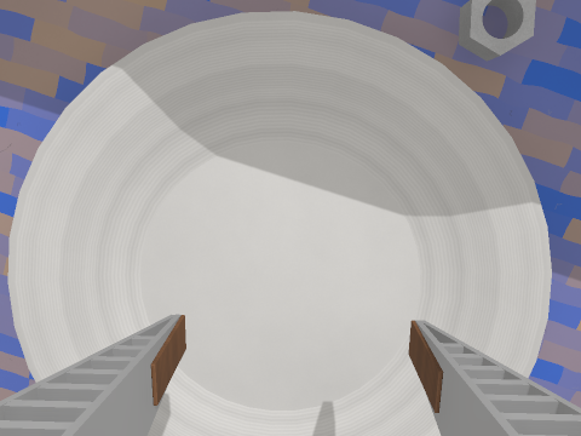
Operator: Pixel (557,168) is how far from the camera (inches)? Digits only.
Robot: 7.8
Operator: How far away from the viewer does the nut at (515,30) sit (inches)? Digits only.
Robot: 7.0
Operator: What's the range from the camera to pixel (484,164) (inches)? Digits only.
Robot: 7.1
Operator: depth of the plate at (280,225)
Measure in inches. Digits only.
Robot: 8.0
